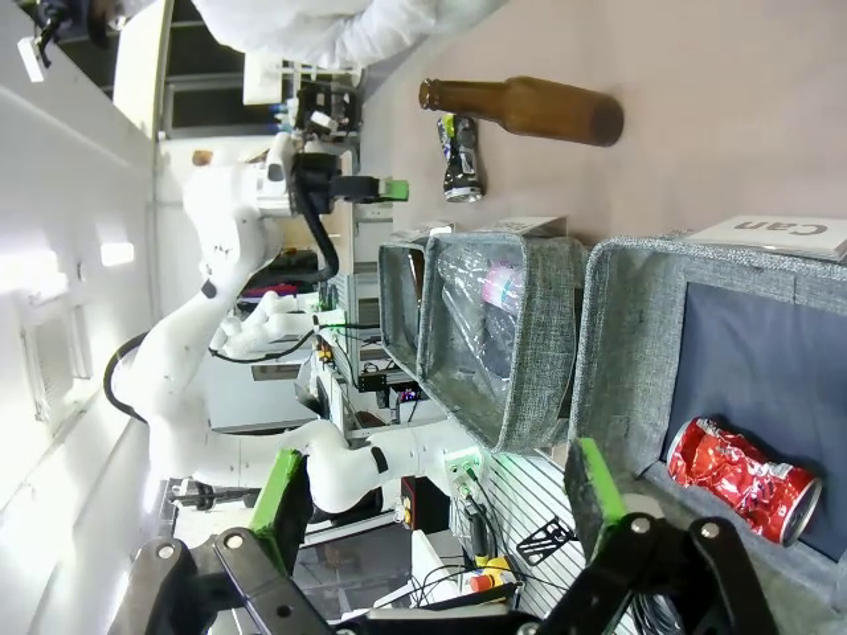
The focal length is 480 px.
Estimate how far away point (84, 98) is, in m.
2.691
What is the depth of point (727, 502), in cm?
28.1
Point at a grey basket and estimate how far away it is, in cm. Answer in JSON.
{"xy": [531, 422], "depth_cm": 44.8}
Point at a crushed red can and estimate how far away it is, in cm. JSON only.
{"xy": [772, 495], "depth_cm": 23.8}
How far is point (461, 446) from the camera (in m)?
1.049
